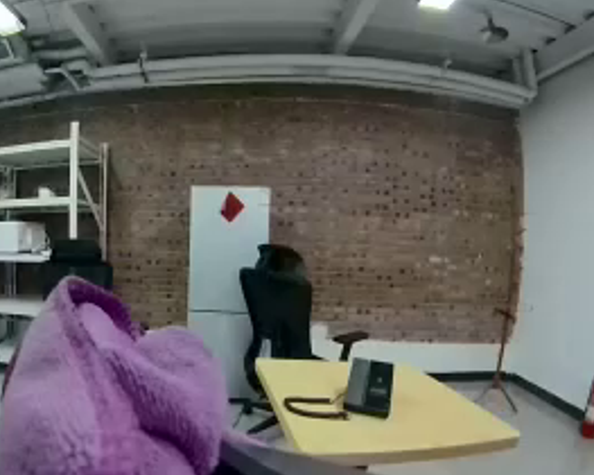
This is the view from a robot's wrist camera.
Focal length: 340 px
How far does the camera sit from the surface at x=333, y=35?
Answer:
Approx. 2.64 m.
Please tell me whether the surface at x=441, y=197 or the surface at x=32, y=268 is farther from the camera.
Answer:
The surface at x=441, y=197.
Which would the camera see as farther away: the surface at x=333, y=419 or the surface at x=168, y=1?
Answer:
The surface at x=168, y=1.
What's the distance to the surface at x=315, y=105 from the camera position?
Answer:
Approx. 2.86 m.
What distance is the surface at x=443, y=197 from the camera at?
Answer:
Approx. 3.05 m.
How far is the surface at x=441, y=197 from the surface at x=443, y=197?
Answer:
Approx. 0.02 m.
